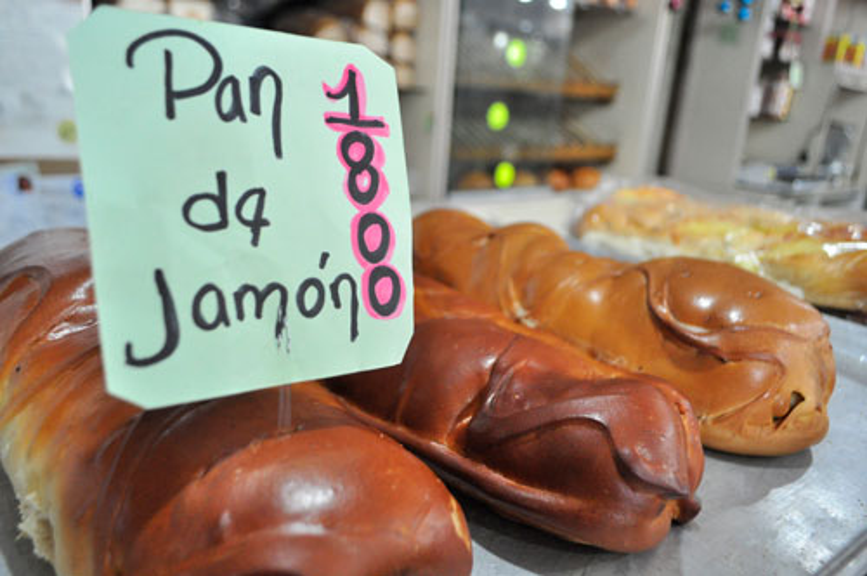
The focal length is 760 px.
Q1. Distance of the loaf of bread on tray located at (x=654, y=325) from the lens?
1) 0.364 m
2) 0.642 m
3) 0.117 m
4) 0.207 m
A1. 1

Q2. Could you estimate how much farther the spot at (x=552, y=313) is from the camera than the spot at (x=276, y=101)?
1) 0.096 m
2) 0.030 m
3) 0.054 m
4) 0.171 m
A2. 4

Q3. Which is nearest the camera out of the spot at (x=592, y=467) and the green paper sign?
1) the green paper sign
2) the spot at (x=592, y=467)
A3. 1

